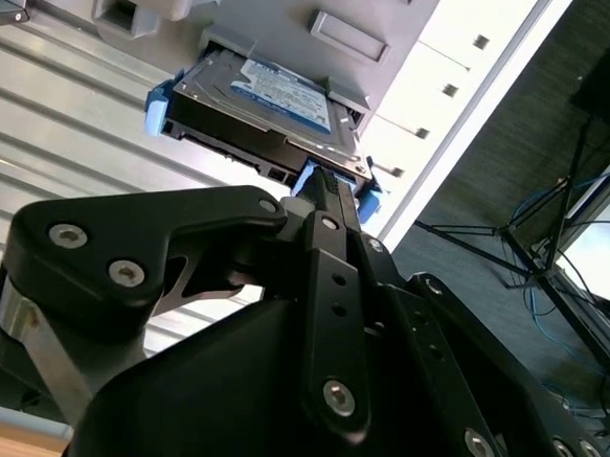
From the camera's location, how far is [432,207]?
1305 mm

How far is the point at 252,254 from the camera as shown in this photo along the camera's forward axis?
10.9cm

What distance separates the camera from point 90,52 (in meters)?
0.31

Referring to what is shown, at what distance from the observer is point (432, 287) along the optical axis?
0.12m

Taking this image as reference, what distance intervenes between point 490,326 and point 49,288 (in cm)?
171.4

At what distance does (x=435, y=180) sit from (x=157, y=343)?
1.147 ft

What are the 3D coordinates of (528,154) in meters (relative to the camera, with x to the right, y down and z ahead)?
(0.657, -0.218, 1.218)

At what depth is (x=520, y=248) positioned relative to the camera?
115.1 cm

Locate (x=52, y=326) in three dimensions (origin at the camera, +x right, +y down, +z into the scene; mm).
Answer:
(-43, 17, 70)

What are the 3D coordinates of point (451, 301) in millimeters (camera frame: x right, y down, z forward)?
(40, 20, 113)

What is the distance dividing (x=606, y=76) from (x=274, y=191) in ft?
3.66

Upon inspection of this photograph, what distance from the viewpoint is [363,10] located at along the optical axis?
0.29m

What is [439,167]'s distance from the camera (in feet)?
1.20

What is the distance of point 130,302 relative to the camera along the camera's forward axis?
0.07 meters

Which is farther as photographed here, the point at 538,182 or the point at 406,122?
the point at 538,182

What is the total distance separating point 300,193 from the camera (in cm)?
15.7

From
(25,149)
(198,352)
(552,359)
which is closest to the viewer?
(198,352)

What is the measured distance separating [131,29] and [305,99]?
0.12m

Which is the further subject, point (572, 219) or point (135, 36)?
point (572, 219)

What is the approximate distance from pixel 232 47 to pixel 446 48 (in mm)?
162

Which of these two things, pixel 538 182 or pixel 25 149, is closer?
pixel 25 149

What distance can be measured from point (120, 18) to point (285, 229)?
0.785ft

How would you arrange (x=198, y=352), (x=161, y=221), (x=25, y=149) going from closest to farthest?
(x=198, y=352) < (x=161, y=221) < (x=25, y=149)
